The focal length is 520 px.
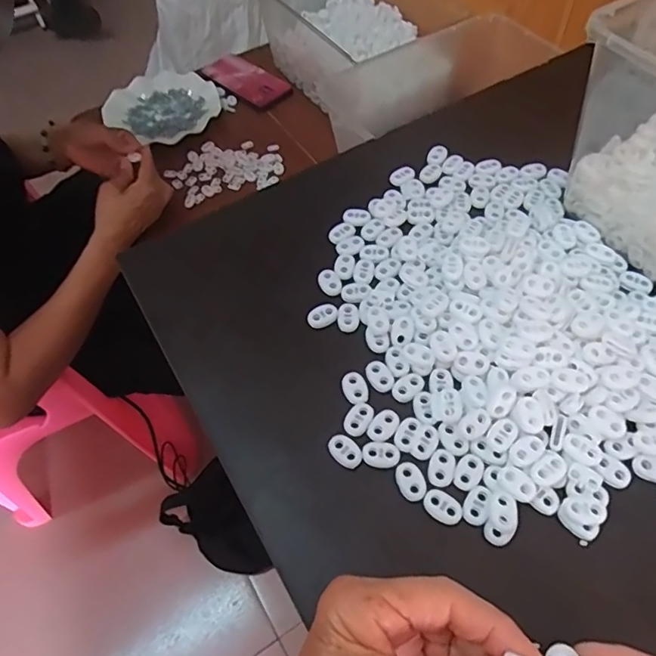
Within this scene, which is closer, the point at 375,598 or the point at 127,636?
the point at 375,598

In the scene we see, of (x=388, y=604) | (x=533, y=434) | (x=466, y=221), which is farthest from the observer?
(x=466, y=221)

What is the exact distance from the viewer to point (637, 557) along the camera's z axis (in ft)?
0.935

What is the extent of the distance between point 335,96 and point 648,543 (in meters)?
0.616

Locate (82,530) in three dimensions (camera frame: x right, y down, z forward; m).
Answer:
(-0.508, 0.419, 1.084)

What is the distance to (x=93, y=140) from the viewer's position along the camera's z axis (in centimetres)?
69.8

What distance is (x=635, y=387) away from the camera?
0.323 metres

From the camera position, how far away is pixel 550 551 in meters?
0.295

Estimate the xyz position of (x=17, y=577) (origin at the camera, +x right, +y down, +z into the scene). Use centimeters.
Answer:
(-64.3, 51.6, 108.3)

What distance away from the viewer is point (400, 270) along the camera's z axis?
39.1 centimetres

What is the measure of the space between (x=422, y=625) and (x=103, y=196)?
0.626 metres

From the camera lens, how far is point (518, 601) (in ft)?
0.976

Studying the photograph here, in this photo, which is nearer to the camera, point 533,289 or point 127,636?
point 533,289

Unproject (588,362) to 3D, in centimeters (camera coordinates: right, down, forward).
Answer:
(16.6, 2.2, 33.3)

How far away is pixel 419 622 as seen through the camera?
215 mm

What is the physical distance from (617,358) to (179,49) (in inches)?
45.94

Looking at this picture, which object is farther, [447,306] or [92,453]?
[92,453]

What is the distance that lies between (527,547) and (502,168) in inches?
11.90

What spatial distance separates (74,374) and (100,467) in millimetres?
510

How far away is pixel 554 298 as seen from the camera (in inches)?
13.72

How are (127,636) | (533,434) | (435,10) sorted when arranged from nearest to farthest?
(533,434), (435,10), (127,636)

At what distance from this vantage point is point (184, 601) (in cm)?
109.2

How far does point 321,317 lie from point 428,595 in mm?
202
